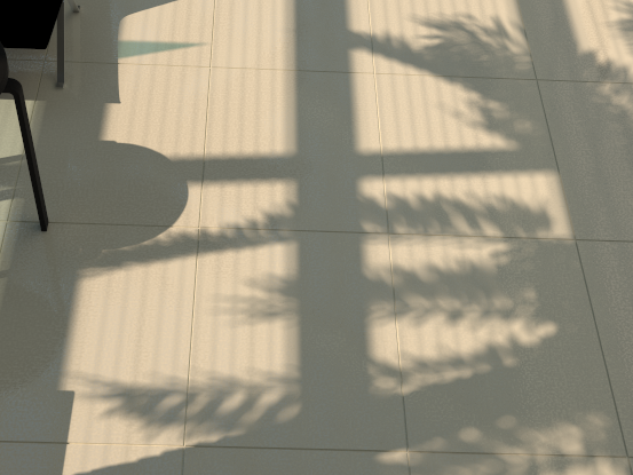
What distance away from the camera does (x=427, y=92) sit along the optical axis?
515cm

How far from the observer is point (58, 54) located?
499 cm

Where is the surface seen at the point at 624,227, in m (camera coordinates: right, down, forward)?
(1.36, -0.04, 4.55)

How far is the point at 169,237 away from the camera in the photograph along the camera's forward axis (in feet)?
14.1

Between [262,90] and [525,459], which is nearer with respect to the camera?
[525,459]

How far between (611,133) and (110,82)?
2441mm

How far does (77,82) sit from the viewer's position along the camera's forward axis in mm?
5012

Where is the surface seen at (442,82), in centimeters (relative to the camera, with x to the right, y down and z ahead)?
(62, -75, 521)

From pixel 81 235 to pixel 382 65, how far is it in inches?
73.4

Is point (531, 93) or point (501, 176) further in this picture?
point (531, 93)

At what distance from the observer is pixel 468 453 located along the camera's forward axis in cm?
363

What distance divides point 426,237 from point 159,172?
1235 mm

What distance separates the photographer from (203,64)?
17.0 feet

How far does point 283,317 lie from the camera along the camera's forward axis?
4.03 metres

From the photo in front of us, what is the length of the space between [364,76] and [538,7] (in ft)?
3.88

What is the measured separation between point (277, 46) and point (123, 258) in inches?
65.2

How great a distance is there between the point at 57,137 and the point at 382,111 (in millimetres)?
1551

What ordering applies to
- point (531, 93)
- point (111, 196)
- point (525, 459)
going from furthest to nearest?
1. point (531, 93)
2. point (111, 196)
3. point (525, 459)

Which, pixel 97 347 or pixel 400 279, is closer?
pixel 97 347

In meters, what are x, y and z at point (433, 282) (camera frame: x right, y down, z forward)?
(0.49, 0.19, 4.23)

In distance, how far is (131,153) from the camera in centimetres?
467

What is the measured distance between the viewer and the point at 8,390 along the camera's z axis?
12.1 feet

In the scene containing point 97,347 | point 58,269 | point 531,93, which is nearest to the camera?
point 97,347
